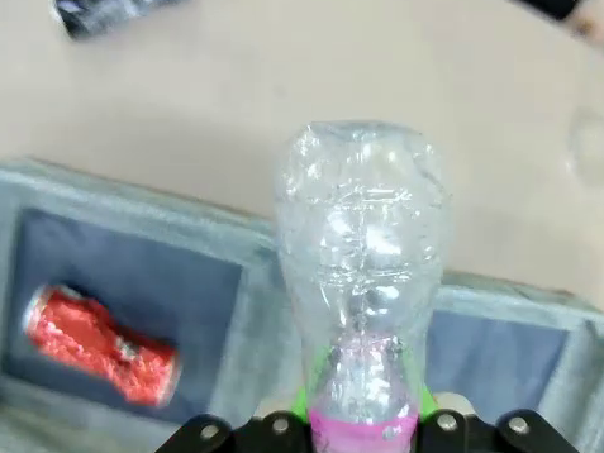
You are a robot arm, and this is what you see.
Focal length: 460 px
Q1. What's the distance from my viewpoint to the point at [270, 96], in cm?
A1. ~37.0 centimetres

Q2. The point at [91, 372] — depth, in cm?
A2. ~36.3 centimetres

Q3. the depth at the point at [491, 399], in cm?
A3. ~42.6 centimetres

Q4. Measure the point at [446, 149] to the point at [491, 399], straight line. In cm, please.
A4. ~26.0 centimetres

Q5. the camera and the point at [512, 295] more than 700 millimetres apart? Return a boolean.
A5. false

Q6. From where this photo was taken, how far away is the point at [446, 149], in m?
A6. ~0.398 metres

